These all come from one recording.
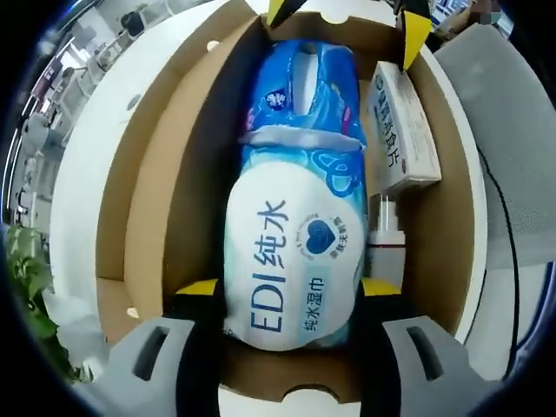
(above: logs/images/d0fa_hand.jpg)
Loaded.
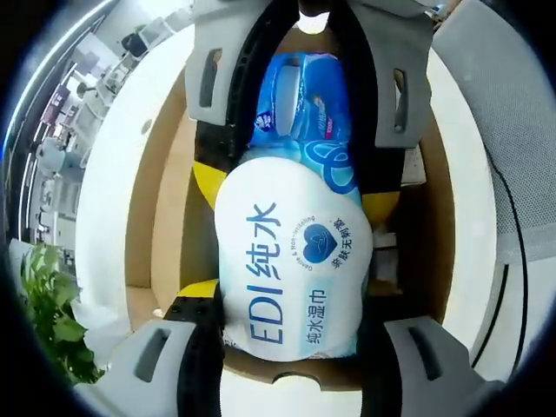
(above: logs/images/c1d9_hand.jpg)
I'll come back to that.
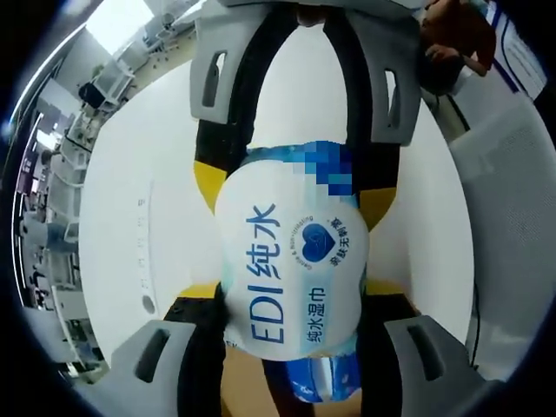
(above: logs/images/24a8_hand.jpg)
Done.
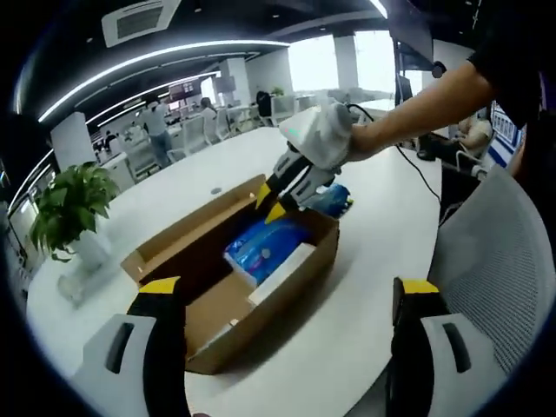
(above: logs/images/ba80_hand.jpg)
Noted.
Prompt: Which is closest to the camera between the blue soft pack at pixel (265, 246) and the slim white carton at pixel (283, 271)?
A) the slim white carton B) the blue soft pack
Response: A

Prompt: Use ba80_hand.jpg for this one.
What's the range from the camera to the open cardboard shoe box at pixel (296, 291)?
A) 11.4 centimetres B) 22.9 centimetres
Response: B

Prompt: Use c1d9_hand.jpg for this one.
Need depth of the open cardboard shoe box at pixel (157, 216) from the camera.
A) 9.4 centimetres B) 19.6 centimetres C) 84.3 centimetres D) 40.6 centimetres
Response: B

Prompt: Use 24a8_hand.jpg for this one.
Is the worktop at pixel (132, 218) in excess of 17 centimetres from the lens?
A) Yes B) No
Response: A

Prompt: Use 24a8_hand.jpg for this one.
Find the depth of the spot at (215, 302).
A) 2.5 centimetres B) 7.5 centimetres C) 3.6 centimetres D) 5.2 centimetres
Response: B

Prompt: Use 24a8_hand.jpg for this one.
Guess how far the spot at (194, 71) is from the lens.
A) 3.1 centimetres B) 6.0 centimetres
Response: B

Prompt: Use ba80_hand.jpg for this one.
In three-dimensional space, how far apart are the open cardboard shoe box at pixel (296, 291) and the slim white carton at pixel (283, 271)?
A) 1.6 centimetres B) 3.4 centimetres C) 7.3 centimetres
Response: B

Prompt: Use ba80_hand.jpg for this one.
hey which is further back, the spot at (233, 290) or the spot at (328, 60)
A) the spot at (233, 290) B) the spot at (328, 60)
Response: B

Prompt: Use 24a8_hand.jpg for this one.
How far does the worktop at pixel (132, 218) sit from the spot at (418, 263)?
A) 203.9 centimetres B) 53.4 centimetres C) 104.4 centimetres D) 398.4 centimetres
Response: B

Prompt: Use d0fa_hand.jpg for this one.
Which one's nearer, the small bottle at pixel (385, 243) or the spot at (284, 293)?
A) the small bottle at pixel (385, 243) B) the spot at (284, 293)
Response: B

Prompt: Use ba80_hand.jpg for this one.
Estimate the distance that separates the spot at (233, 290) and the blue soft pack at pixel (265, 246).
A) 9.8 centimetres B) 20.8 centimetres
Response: A

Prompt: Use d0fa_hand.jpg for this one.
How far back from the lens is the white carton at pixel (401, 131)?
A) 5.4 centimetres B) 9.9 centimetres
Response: B

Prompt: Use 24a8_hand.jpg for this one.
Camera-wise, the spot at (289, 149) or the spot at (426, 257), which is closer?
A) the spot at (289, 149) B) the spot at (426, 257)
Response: A

